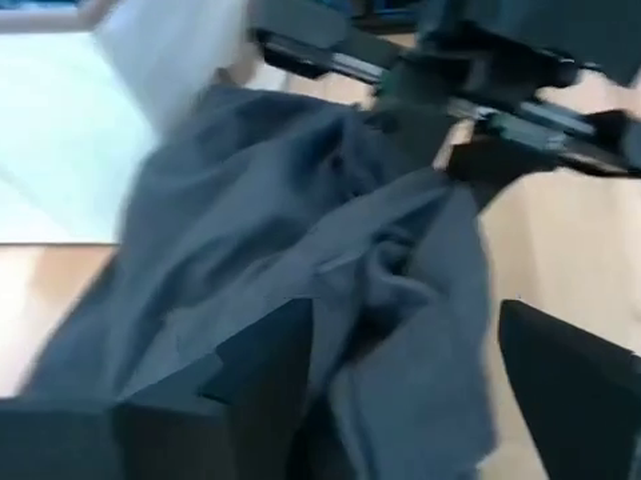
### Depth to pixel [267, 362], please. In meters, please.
0.075 m

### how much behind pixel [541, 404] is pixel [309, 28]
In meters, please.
0.071 m

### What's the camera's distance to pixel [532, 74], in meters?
0.153 m

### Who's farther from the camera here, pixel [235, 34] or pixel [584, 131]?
pixel [235, 34]

